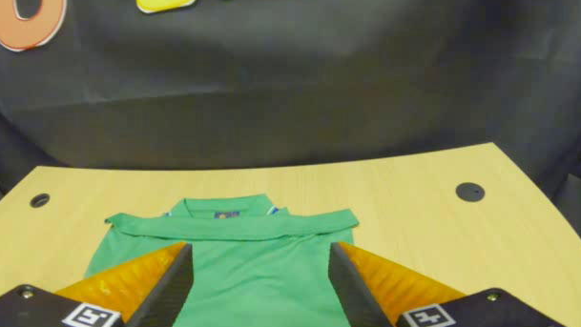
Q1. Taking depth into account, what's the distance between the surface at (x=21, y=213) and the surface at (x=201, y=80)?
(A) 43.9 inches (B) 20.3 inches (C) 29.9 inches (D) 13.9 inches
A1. (B) 20.3 inches

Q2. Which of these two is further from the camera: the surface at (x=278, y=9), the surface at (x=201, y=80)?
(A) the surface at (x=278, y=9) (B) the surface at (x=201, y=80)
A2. (B) the surface at (x=201, y=80)

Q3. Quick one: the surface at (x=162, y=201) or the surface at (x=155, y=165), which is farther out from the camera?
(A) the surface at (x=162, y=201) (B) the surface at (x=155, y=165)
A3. (B) the surface at (x=155, y=165)

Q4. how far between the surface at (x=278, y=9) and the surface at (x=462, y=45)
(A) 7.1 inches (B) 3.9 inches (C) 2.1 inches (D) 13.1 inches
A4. (D) 13.1 inches

